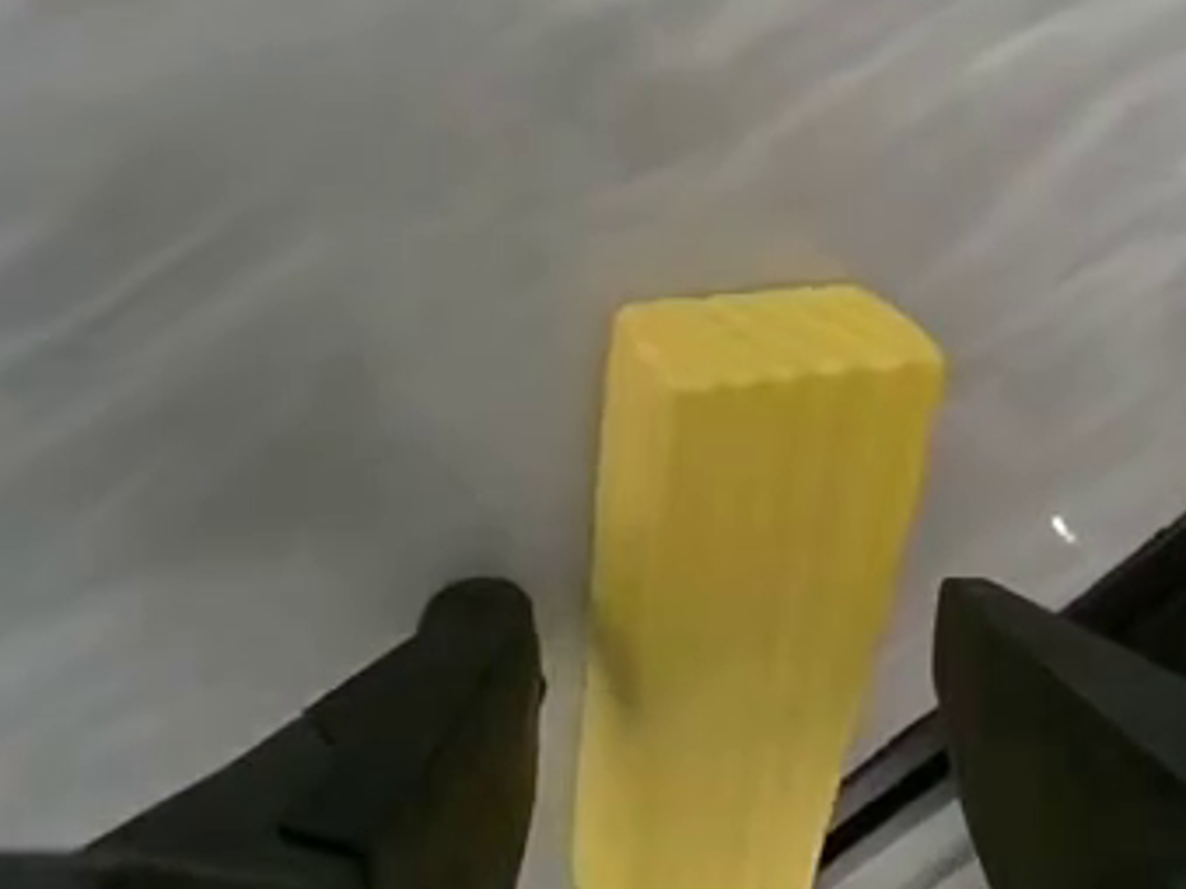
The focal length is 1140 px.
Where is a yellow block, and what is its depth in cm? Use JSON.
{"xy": [771, 386], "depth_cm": 8.3}
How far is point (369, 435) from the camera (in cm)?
8.8
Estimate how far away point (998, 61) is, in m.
0.088
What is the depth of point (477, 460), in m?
0.091
